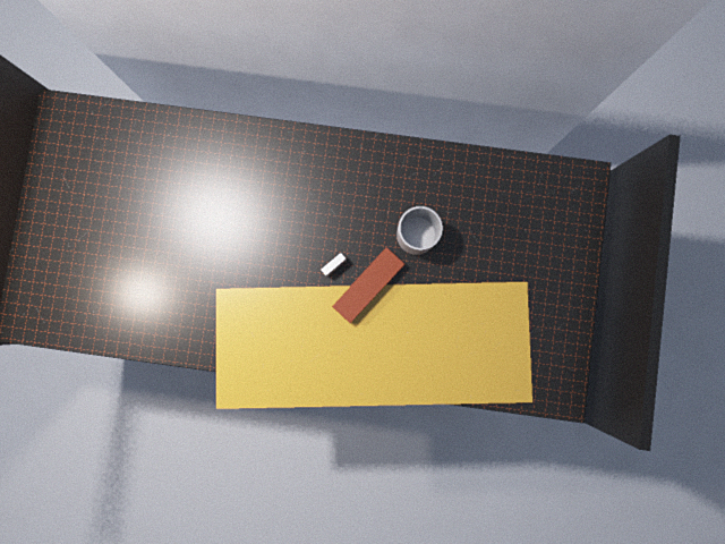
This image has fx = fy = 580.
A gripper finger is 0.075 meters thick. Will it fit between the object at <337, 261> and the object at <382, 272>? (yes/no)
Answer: No.
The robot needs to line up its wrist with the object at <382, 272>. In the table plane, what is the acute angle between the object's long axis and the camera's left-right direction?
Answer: 47 degrees.
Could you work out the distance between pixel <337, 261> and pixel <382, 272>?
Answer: 0.096 meters.
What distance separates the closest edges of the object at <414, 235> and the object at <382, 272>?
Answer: 0.023 meters.
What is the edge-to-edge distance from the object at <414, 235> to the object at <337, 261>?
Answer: 0.115 meters.
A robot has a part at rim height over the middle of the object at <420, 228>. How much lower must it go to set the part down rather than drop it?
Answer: 0.092 meters.
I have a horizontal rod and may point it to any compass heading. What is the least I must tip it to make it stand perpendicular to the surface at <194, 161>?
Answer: 90 degrees.
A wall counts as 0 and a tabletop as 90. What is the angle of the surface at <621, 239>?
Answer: 0 degrees.
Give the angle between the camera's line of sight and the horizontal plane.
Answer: 85 degrees.
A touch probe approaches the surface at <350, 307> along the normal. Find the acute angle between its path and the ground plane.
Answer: 90 degrees.
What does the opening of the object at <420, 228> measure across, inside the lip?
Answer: 0.078 meters.
